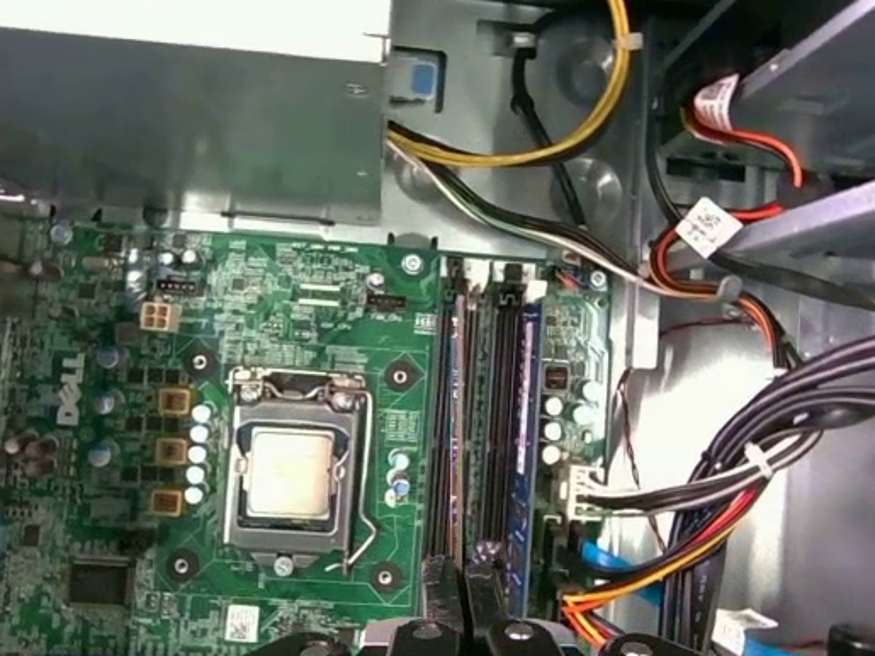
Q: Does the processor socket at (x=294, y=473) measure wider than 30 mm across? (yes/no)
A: Yes.
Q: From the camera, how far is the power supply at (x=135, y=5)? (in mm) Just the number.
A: 116
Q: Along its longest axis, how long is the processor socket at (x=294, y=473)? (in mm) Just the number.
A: 70
